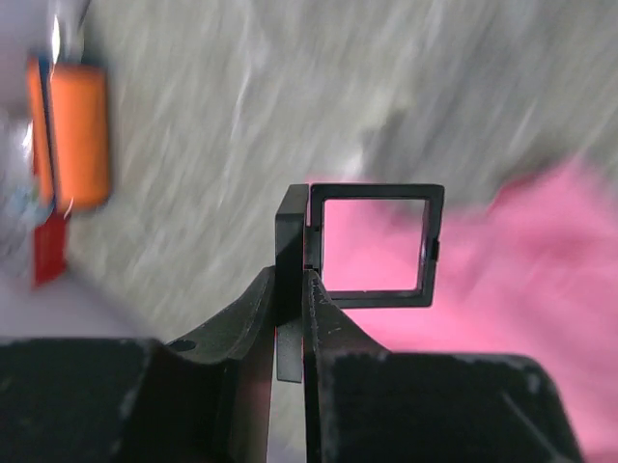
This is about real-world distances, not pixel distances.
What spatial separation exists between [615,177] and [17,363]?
33.5 cm

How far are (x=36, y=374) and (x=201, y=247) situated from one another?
0.36 m

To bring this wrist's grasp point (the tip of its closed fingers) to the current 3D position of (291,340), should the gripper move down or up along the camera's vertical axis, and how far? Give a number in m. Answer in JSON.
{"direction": "down", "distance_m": 0.021}

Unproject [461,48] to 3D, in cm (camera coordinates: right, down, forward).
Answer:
(10.7, -13.0, 26.2)

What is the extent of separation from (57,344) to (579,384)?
395mm

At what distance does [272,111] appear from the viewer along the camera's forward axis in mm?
315

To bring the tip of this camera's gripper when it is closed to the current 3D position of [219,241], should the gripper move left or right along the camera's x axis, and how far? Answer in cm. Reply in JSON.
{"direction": "left", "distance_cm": 8.1}

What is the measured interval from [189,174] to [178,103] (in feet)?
0.21

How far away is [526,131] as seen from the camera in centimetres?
26.7

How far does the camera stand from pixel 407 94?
28.1 centimetres

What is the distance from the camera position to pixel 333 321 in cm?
9.2

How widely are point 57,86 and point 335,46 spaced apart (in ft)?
0.76

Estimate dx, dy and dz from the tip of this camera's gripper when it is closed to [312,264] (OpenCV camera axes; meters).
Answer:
(0.008, -0.003, 0.036)

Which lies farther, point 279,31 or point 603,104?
point 279,31

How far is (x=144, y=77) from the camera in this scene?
33.7 cm

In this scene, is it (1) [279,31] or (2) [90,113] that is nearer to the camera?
(1) [279,31]

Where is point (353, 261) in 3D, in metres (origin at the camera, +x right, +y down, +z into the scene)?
(0.041, 0.025, 0.334)

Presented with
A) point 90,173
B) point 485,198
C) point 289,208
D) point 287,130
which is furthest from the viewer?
point 90,173

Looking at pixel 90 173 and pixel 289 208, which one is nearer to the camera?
pixel 289 208

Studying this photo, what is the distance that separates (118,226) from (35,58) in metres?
0.17

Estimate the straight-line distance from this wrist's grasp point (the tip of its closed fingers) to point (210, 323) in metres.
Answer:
0.06

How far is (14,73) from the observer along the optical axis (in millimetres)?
324

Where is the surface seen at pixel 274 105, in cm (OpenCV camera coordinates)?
(-2.7, -10.6, 31.3)

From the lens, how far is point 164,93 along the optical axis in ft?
1.10

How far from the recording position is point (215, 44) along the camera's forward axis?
309 mm

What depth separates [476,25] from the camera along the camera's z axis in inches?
10.03

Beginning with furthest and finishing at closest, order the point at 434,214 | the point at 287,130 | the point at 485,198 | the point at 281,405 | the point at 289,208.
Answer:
1. the point at 281,405
2. the point at 287,130
3. the point at 485,198
4. the point at 434,214
5. the point at 289,208
